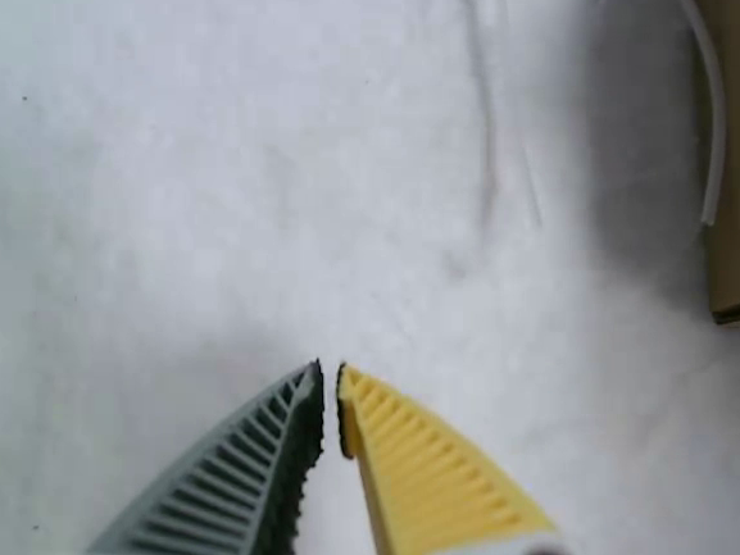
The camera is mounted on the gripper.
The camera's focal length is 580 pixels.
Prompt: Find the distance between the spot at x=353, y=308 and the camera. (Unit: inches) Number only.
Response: 6.4

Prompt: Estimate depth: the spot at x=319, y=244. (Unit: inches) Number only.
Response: 6.5

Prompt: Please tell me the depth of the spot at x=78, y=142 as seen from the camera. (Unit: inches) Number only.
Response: 6.9

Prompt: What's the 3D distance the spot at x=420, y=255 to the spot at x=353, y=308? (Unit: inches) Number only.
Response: 0.9

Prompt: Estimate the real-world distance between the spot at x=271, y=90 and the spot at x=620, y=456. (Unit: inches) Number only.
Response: 5.6

